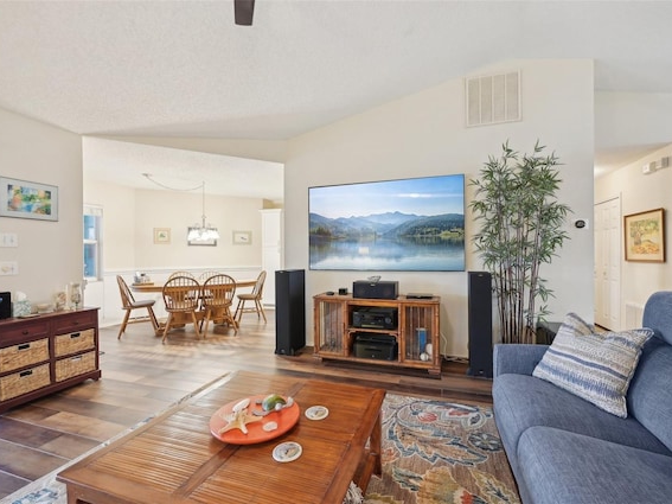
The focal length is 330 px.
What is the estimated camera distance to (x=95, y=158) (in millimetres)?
4336

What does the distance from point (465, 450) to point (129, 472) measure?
5.67 ft

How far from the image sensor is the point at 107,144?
3.80m

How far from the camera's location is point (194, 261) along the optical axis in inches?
268

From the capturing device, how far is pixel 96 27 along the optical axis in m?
2.12

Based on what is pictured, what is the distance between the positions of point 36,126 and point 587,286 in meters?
5.34

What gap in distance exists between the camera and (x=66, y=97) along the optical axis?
2781 millimetres

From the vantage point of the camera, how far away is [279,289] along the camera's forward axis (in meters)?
3.75

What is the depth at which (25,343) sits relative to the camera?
2680mm

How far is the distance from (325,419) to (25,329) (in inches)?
106

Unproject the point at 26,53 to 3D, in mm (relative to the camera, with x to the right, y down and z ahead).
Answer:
(-2071, -1328, 2263)

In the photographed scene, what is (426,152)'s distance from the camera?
3.59 meters

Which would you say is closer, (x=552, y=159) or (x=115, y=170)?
(x=552, y=159)

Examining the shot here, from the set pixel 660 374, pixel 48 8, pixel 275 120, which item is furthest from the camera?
pixel 275 120

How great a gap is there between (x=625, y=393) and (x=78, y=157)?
15.7ft

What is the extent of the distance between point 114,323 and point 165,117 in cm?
393

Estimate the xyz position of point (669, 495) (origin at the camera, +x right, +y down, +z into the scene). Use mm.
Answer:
(1021, 744, 984)

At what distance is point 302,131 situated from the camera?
407cm

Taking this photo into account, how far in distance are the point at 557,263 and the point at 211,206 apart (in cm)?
614

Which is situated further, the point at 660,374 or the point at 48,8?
the point at 48,8

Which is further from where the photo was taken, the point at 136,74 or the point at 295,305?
the point at 295,305

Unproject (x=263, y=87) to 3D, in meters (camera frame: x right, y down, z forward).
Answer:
(-0.65, -1.50, 3.01)

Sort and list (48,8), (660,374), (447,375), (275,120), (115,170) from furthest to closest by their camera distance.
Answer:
(115,170) > (275,120) > (447,375) > (48,8) > (660,374)
